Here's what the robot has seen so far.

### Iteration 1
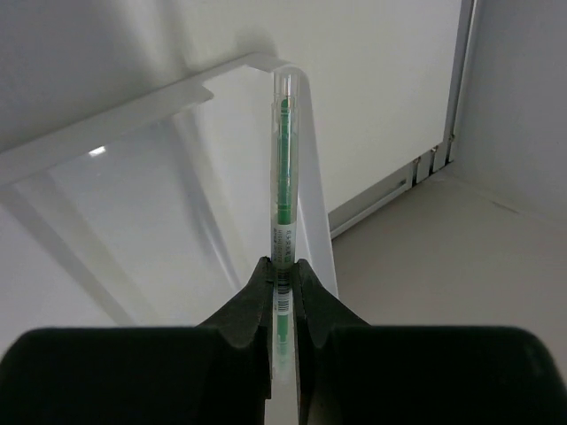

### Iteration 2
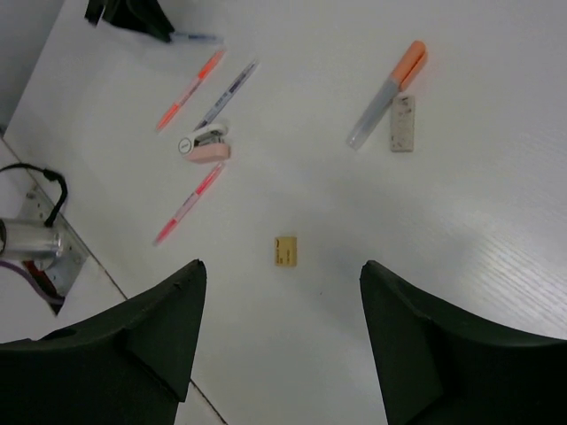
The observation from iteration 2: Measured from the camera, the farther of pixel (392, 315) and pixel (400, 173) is pixel (400, 173).
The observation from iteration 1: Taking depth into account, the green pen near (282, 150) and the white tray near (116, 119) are 9.8 centimetres apart.
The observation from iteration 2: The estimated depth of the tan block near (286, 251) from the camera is 38.1 centimetres.
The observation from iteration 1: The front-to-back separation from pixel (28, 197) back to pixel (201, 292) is 10.3 centimetres.
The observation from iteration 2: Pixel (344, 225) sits 36.7 centimetres from the camera.
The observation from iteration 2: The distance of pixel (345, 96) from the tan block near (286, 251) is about 17.9 centimetres.
